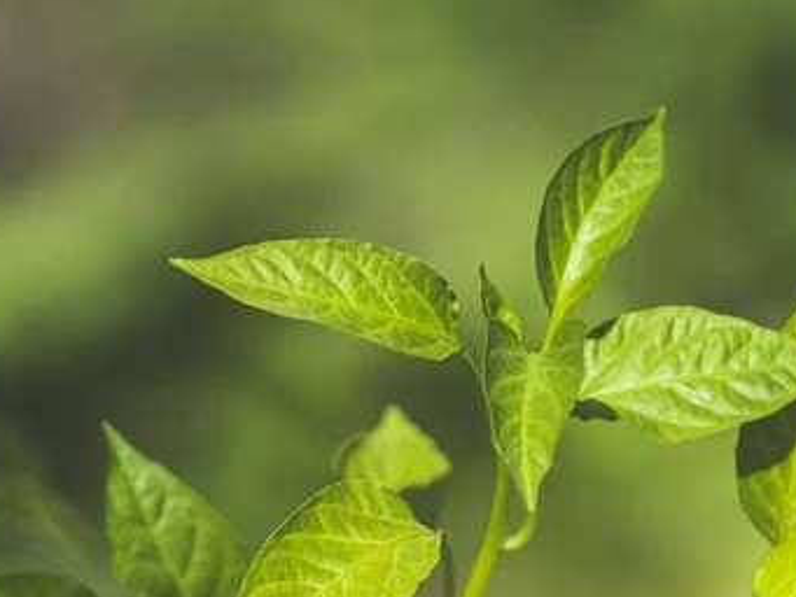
Determine the length of the sunlit leaf @ column 341, row 290.
0.052 meters.
How far does the sunlit leaf @ column 341, row 290 lie from the point of view of this shot?
0.513 meters.
